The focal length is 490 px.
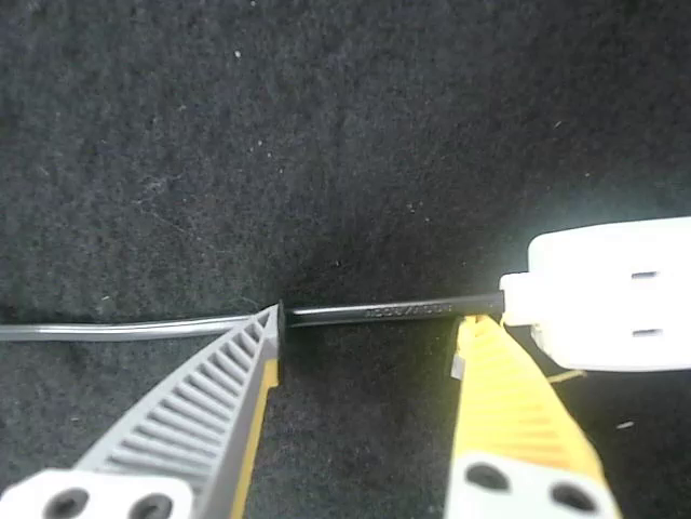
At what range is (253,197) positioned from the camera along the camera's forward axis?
11.9cm

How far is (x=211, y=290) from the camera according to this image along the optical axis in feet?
0.404

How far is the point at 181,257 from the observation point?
122mm

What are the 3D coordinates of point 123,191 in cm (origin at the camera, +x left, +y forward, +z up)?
(5.1, 12.1, 1.5)

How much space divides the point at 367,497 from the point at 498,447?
0.211 ft

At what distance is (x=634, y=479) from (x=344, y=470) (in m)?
0.073

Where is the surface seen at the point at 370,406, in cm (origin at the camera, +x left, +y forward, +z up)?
(-1.0, 12.5, -3.9)

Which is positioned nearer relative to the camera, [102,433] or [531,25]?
[531,25]

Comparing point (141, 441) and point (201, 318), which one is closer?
point (141, 441)

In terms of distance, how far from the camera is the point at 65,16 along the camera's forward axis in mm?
115

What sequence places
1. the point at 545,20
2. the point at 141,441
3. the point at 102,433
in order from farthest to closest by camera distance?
the point at 102,433 > the point at 545,20 > the point at 141,441

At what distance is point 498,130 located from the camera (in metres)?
0.113

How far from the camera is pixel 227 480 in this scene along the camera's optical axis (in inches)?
2.97

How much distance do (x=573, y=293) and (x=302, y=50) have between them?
0.261ft

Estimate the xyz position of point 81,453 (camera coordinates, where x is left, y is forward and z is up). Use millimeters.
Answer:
(68, 133, -54)

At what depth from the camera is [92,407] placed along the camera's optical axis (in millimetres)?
130

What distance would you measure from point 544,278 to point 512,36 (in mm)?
54

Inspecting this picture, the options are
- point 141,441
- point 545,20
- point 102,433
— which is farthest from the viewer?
point 102,433

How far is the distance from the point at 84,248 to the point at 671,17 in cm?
14.7

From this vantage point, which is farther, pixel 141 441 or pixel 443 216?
pixel 443 216

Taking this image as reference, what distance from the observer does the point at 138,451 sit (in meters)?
0.076

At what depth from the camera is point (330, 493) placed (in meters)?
0.129

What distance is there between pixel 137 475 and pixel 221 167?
0.071m
